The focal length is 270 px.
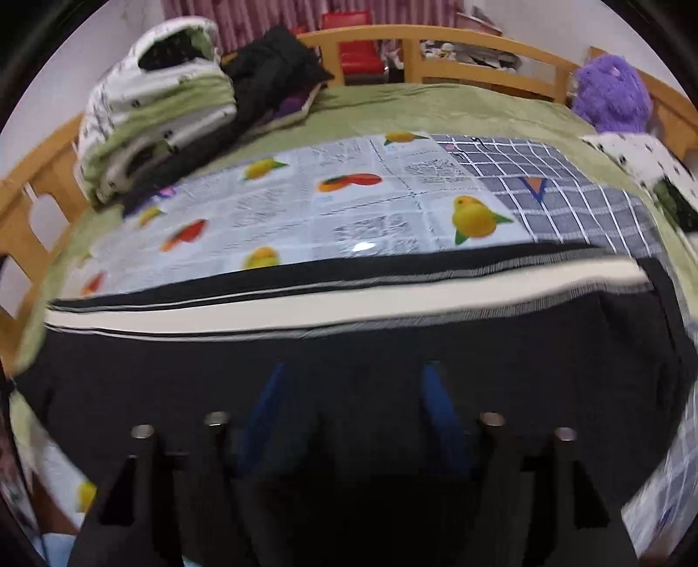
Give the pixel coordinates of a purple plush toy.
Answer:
[611,96]

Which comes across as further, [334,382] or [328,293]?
[328,293]

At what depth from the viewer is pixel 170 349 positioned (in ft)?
0.670

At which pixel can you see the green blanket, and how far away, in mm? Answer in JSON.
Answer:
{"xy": [436, 109], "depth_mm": 538}

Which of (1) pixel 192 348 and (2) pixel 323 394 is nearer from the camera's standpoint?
(2) pixel 323 394

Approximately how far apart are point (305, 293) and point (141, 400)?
7.38 inches

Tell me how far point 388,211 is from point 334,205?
64 millimetres

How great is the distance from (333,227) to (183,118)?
1.615 ft

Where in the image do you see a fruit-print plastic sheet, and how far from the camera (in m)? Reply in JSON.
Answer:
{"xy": [305, 209], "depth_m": 0.303}

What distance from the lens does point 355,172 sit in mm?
346

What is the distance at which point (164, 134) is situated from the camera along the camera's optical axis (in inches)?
16.20

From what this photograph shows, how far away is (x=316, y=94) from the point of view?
0.699 m

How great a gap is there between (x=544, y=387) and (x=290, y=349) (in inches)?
7.35

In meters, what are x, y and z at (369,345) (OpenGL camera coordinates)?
(0.010, -0.034, -0.187)

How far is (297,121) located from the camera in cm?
56.3

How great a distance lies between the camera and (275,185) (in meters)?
0.352

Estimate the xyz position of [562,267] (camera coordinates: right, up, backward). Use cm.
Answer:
(18.3, 2.6, -18.3)

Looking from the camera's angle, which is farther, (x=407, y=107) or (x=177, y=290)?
(x=407, y=107)

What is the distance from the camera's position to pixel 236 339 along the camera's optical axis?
0.669 feet

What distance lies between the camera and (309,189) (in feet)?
1.074
